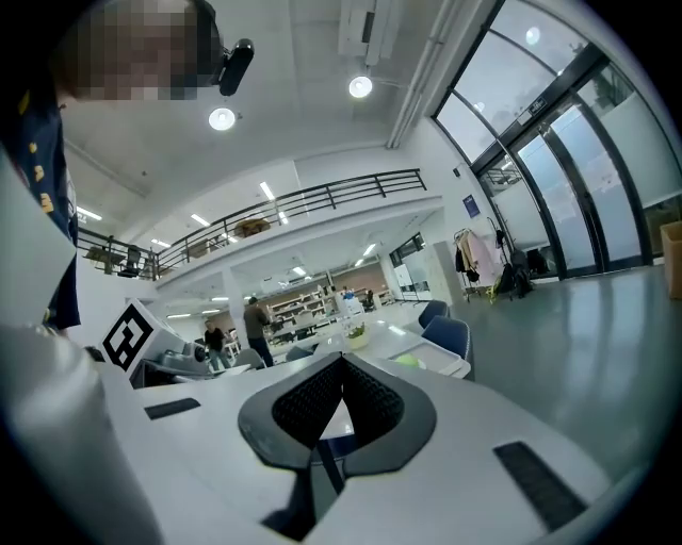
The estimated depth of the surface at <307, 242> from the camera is 3.39 m.
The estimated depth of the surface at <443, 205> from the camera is 3.50 m.
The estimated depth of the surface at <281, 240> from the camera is 3.16 m.
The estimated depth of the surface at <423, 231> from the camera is 4.66 m.
